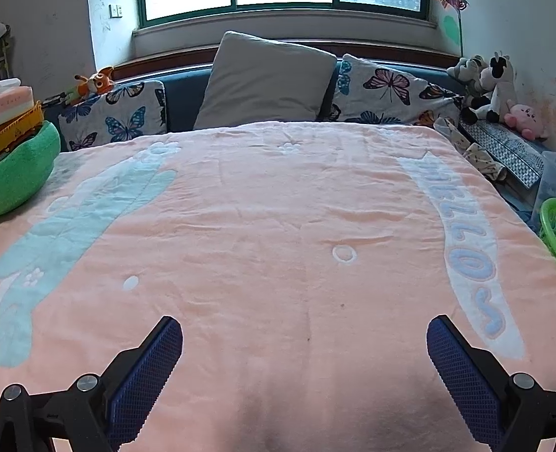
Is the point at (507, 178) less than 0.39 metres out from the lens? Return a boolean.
False
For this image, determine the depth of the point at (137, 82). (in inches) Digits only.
47
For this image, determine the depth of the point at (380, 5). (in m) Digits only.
1.65
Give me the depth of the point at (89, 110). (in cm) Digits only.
116
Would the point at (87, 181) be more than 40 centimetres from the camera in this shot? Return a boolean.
True
